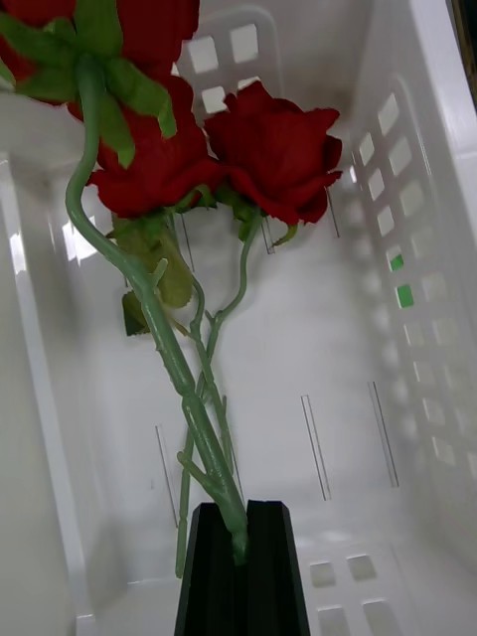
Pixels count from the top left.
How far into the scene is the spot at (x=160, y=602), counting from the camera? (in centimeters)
Maybe 25.0 centimeters.

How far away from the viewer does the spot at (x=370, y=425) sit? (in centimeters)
The spot at (x=370, y=425) sits about 26.6 centimeters away.

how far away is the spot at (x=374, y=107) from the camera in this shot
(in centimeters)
23.1 centimeters from the camera.

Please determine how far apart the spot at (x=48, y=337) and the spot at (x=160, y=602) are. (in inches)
7.5 inches

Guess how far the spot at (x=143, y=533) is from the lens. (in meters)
It's about 0.275 meters away.

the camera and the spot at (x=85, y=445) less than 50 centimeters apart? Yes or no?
yes

